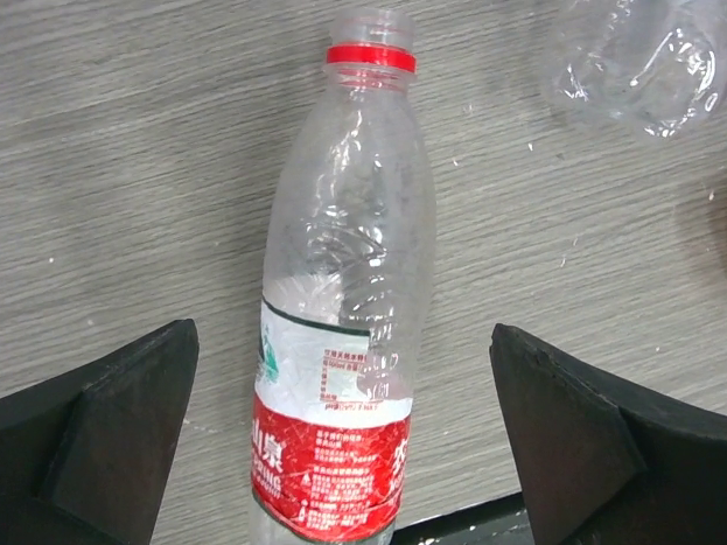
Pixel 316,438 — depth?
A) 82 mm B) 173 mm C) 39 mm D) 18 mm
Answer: B)
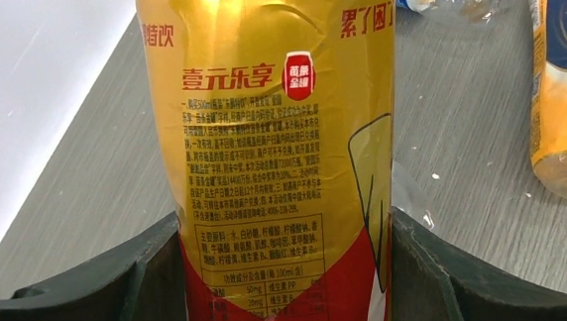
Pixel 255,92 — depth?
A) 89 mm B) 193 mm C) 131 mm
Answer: A)
